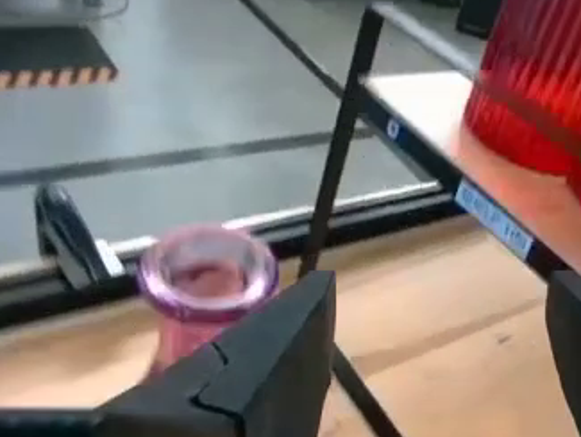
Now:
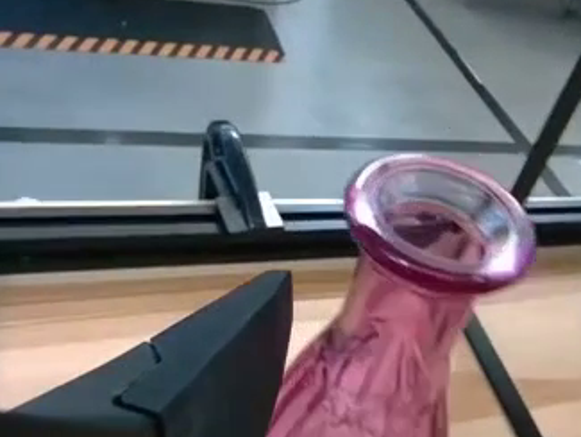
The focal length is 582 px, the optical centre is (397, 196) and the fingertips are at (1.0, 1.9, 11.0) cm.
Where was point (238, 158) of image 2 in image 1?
[71, 218]
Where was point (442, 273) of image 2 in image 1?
[214, 310]
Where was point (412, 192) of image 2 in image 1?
[190, 257]
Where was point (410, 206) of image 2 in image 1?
[190, 267]
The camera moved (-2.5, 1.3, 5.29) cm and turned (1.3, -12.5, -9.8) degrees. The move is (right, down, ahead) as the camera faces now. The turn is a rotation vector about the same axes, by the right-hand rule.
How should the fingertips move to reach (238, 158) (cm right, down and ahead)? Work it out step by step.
In image 1: (71, 218)
Lens distortion: small
With the camera's turn undone = (71, 218) rotated by (-1.3, 12.5, 9.8) degrees = (221, 188)
Disparity in y = 188 - 158 = 30 px
Pixels from centre = 188 - 196 = -8 px
Depth = (focal length * move down - pixels from centre * move ahead) / disparity = (582 * 1.3 - (-8) * 5.29) / 30 = (756.6 - (-42.32)) / 30 = 798.92 / 30 = 26.6 cm
Right of the camera = (x - centre x) * depth / focal length = (238 - 397) * 26.6 / 582 = -7.3 cm
Down from the camera = (y - centre y) * depth / focal length = (158 - 196) * 26.6 / 582 = -1.7 cm
From the fingertips = (right, down, depth) - fingertips = (-7.3, -1.7, 26.6) - (1.0, 1.9, 11.0) = (-8.3, -3.6, 15.6) cm
Would the fingertips close on that exact spot? no
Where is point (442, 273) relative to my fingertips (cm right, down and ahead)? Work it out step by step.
In image 1: (214, 310)
Lens distortion: small
With the camera's turn undone = (214, 310) rotated by (-1.3, 12.5, 9.8) degrees = (329, 297)
Disparity in x = 329 - 442 = -113 px
Pixels from centre = 329 - 397 = -68 px
Depth = (focal length * move right - pixels from centre * move ahead) / disparity = (582 * (-2.5) - (-68) * 5.29) / (-113) = (-1455 - (-359.72)) / (-113) = -1095.28 / (-113) = 9.7 cm
Right of the camera = (x - centre x) * depth / focal length = (442 - 397) * 9.7 / 582 = 0.7 cm
Down from the camera = (y - centre y) * depth / focal length = (273 - 196) * 9.7 / 582 = 1.3 cm
From the fingertips = (right, down, depth) - fingertips = (0.7, 1.3, 9.7) - (1.0, 1.9, 11.0) = (-0.3, -0.6, -1.3) cm
Would the fingertips close on that exact spot? maybe
